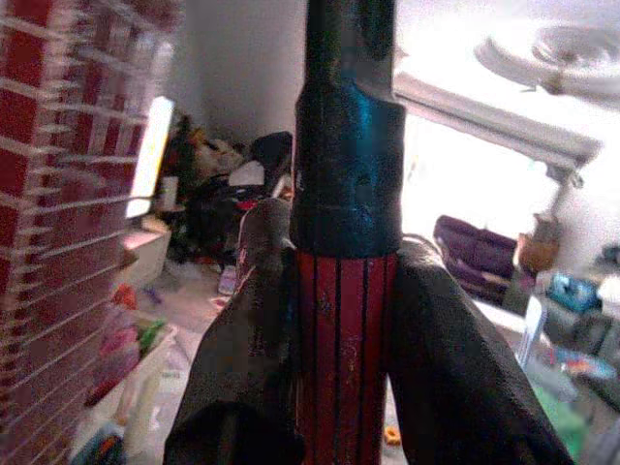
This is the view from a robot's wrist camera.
- Looking at this photo, is point (50, 374) farther from the camera than point (358, 372)?
- yes
- Determine whether point (142, 345) is positioned farther from the camera than point (106, 412).
- yes
- Find the depth of point (386, 247).
- approximately 75 millimetres
- Please give distance of point (126, 24) from point (50, 374).
- approximately 378 millimetres
